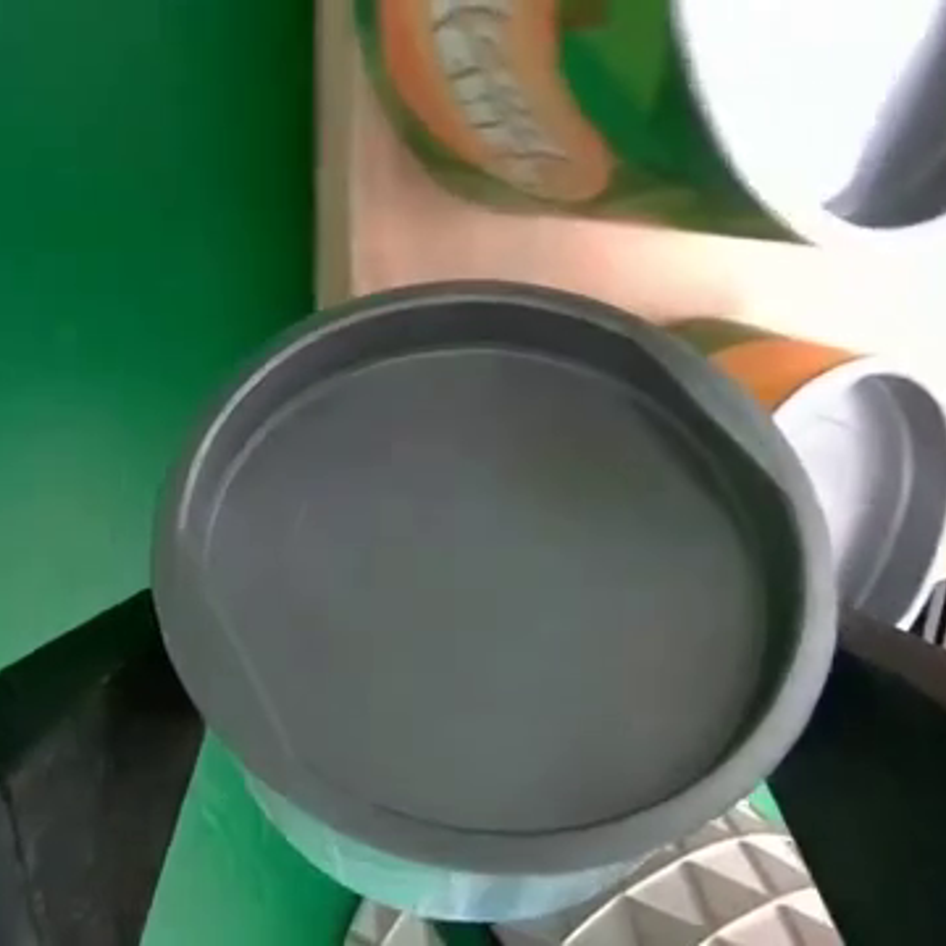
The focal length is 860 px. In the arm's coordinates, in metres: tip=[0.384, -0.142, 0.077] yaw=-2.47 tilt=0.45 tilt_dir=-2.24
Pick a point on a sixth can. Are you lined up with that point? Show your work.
Sixth can: at (490, 626)
Spot straight below the gripper: (489, 614)
Offset right in the picture ≈ -0.012 m
Offset up in the picture ≈ 0.009 m
Picture right, in the arm's axes = (cos(yaw), sin(yaw)) = (cos(-2.47), sin(-2.47)) = (-0.783, -0.622)
Picture up, in the arm's axes = (-sin(yaw), cos(yaw)) = (0.622, -0.783)
Move = offset right * picture right + offset up * picture up = -0.012 * (-0.783, -0.622) + 0.009 * (0.622, -0.783) = (0.015, 0.000) m
Target = tip + move = (0.384, -0.142) + (0.015, 0.000) = (0.399, -0.142) m
Distance to move = sqrt(0.015^2 + 0.000^2) = 0.015 m
Lined up (within 0.02 m)? 0.015 < 0.02, so yes
